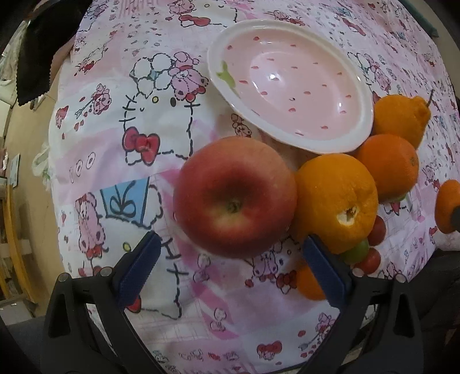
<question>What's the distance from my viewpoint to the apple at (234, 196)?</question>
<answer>Approx. 86 millimetres.</answer>
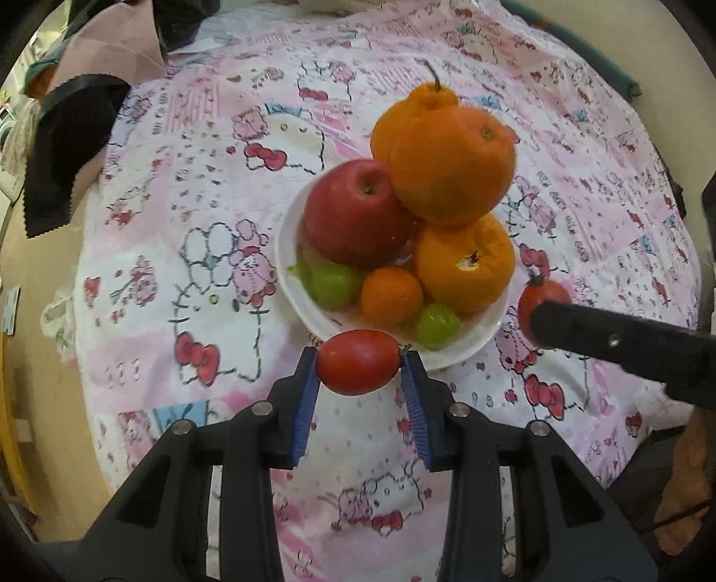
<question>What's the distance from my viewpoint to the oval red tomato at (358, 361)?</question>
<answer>Approx. 105 millimetres.</answer>
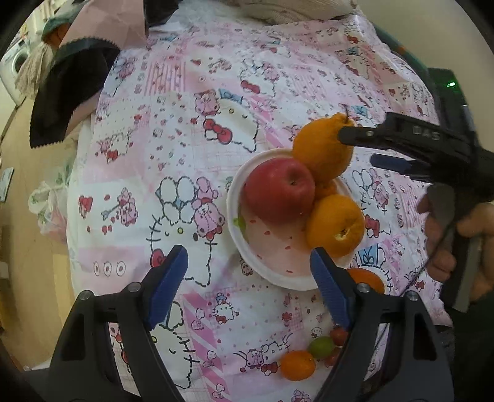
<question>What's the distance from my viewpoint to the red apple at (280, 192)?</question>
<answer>Approx. 199 millimetres.</answer>
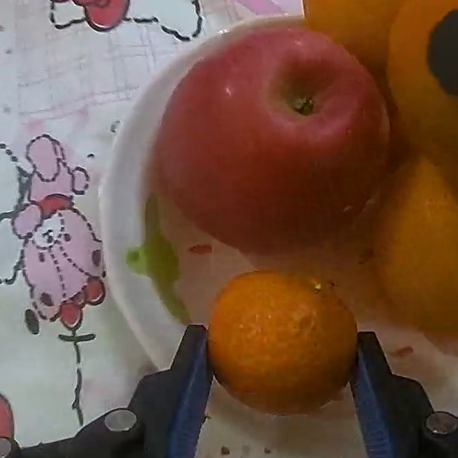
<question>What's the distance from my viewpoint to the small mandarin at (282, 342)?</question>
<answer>Approx. 108 millimetres.</answer>
